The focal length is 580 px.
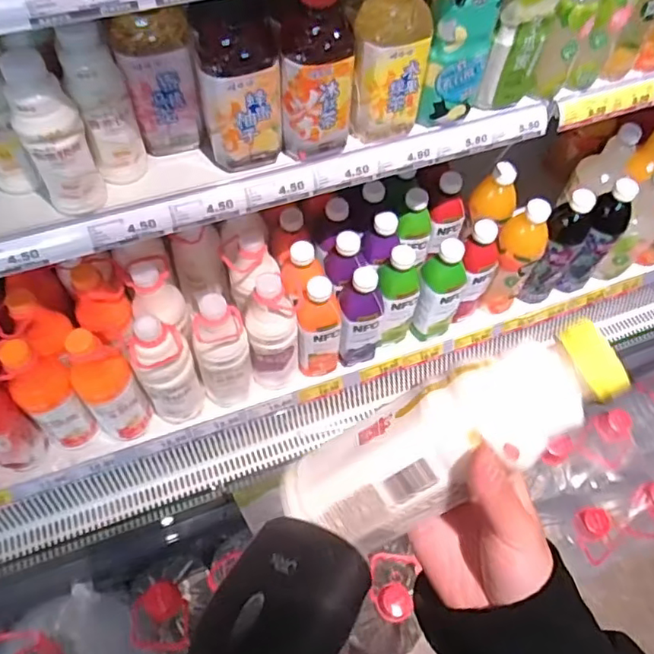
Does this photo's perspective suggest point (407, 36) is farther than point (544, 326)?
No

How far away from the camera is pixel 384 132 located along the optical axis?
80.4 cm

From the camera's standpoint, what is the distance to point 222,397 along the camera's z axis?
1080mm

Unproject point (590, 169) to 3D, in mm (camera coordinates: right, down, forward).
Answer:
(563, -337, 1244)

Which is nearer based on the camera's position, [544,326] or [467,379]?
[467,379]

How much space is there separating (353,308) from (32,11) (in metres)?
0.640

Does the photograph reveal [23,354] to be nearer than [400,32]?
No

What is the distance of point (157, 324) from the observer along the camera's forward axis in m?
0.871

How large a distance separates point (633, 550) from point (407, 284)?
921 millimetres

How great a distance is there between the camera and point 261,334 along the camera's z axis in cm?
97.8

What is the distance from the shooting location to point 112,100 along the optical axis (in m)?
0.670

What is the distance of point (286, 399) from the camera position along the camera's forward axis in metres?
1.128

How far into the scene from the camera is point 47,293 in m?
0.973

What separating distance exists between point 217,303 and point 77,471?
1.445 feet

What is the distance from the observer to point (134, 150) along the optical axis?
0.737 meters

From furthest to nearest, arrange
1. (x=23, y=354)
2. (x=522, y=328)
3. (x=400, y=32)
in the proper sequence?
1. (x=522, y=328)
2. (x=23, y=354)
3. (x=400, y=32)

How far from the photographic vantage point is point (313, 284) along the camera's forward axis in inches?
36.85

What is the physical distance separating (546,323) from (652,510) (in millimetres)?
417

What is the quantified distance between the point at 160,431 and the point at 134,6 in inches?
29.10

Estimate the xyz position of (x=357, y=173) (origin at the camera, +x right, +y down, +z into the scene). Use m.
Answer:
(0.042, -0.217, 0.823)

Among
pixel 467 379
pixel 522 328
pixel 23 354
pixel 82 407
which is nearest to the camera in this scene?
pixel 467 379

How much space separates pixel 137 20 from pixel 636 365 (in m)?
1.495

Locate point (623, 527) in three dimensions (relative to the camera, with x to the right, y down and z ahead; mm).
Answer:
(581, 392, 1140)
